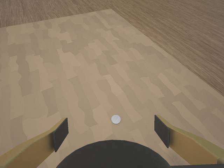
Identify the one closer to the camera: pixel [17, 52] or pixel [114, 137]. pixel [114, 137]
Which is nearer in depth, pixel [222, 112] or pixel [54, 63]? pixel [222, 112]
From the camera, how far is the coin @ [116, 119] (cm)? approx. 25.3cm
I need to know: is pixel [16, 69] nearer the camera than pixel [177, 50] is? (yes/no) yes
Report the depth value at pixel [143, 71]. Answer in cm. approx. 34.7cm
